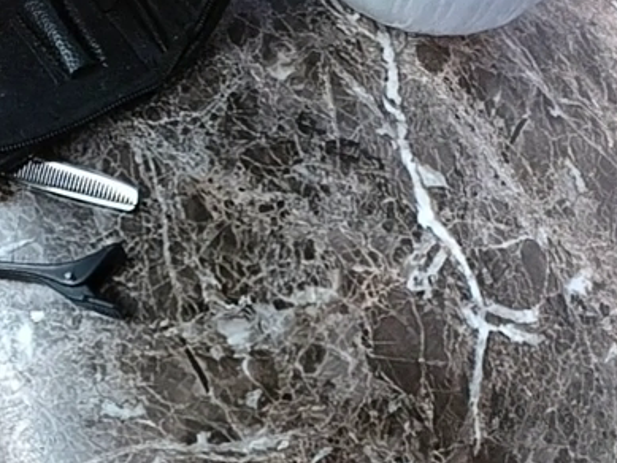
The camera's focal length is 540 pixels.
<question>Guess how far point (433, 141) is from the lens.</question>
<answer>It's 21.7 cm away.</answer>
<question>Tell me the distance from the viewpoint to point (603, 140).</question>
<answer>22.5 cm or so.</answer>
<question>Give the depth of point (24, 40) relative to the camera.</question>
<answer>That's 21.3 cm.</answer>
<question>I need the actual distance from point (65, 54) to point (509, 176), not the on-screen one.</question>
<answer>The distance is about 19.3 cm.</answer>
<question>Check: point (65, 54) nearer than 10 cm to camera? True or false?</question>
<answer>false</answer>
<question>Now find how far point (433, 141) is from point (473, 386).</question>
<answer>Straight line: 9.7 cm.</answer>
